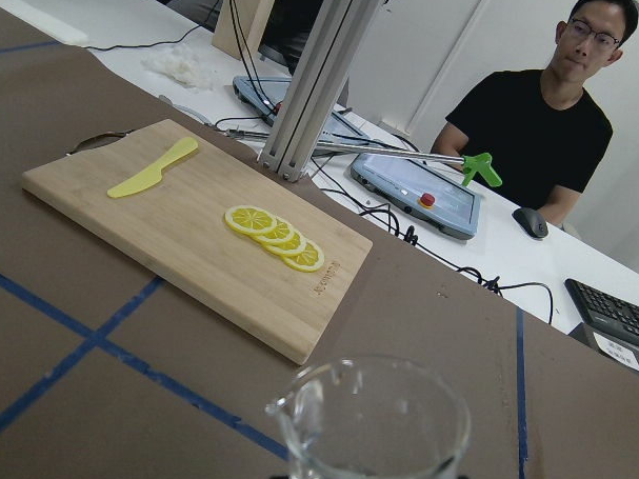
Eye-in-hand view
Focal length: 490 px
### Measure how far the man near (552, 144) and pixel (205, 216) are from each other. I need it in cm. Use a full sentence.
The actual distance between the man near (552, 144) and pixel (205, 216) is close to 134.0 centimeters.

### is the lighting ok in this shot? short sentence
Yes, it's lit well enough to make out the objects on the table clearly.

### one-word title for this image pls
Workstation

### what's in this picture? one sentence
A wooden cutting board with a yellow knife and lemon slices sits on a brown-covered table behind a clear glass beaker, while a man in glasses sits on the far side near cables, a mouse and a keyboard.

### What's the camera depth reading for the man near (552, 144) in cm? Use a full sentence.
The man near (552, 144) is at a depth of 153.0 centimeters.

